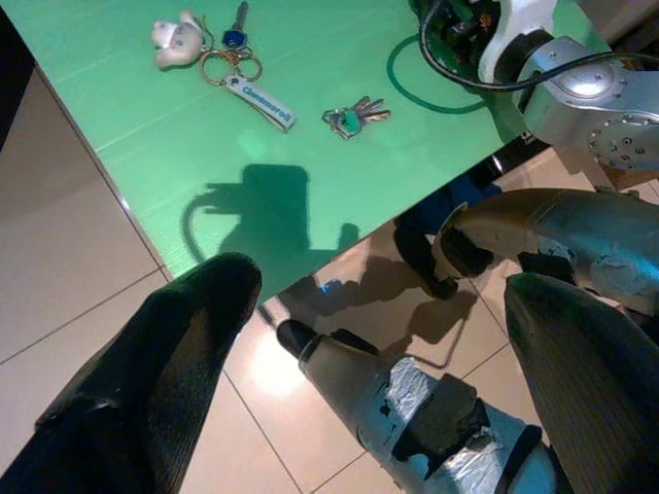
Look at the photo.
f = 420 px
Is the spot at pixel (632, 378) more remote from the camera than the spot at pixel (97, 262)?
No.

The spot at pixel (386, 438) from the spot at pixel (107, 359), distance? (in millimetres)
Approx. 288 millimetres.

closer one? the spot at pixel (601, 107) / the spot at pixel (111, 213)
The spot at pixel (601, 107).

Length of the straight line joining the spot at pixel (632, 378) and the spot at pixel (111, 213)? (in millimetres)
Approx. 858 millimetres.

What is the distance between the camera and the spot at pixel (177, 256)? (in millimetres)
Approx. 302 millimetres.

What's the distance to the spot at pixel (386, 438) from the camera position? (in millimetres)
Approx. 311 millimetres.

